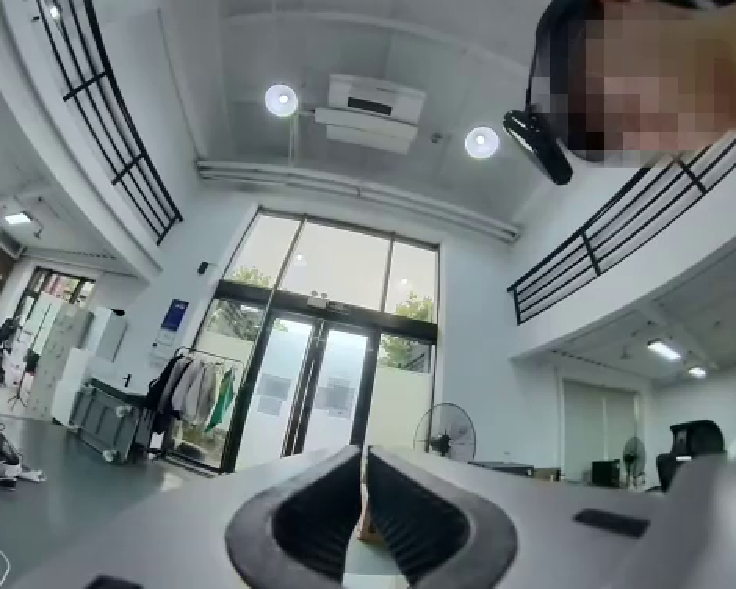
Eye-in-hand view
Q1. Which is further into the scene, point (381, 295) or point (245, 359)?
A1. point (381, 295)

Q2. Which is further into the scene, point (459, 448) or point (213, 384)?
A2. point (213, 384)

Q3. Which is further into the scene, point (559, 281) or point (274, 137)?
A3. point (274, 137)

Q4. Quick check: how far is point (437, 430) from point (213, 384)? Report lengths in feet.
A4. roughly 9 feet

